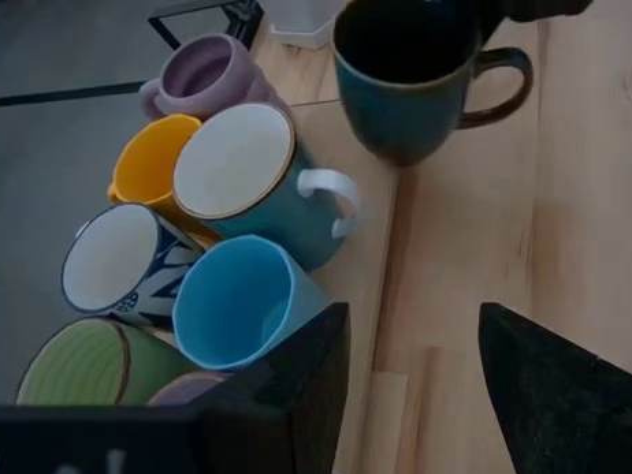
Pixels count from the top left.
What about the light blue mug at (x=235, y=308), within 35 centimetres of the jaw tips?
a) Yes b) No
a) Yes
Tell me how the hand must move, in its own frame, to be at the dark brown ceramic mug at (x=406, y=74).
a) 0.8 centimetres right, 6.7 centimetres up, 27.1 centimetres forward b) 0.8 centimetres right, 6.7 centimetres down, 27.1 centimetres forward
a) 0.8 centimetres right, 6.7 centimetres up, 27.1 centimetres forward
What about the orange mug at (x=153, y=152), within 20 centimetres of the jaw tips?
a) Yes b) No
b) No
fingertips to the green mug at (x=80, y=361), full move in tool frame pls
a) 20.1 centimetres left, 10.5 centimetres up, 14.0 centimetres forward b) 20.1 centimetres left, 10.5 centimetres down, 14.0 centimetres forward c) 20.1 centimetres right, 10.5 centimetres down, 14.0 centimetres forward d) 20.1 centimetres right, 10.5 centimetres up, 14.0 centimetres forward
b) 20.1 centimetres left, 10.5 centimetres down, 14.0 centimetres forward
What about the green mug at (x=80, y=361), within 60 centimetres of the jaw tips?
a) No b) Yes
b) Yes
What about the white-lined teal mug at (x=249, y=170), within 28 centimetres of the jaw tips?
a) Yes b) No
a) Yes
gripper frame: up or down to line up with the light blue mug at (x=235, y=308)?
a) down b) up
a) down
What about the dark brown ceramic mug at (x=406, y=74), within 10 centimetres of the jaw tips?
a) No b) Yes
a) No
